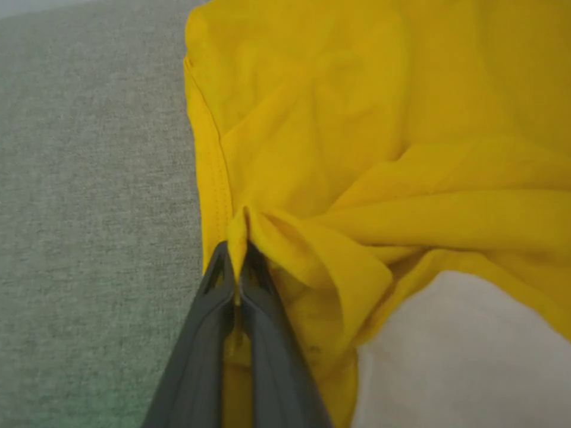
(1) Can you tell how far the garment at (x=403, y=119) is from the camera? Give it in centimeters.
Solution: It's roughly 12.0 centimeters from the lens.
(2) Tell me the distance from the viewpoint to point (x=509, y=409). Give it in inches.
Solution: It's 3.3 inches away.
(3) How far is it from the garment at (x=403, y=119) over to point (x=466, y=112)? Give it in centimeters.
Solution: I'd say 2.7 centimeters.
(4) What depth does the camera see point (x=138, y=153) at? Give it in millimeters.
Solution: It's roughly 112 millimeters from the lens.
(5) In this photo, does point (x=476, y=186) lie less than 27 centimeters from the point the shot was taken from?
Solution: Yes
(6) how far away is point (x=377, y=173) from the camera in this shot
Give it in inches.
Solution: About 4.4 inches from the camera.
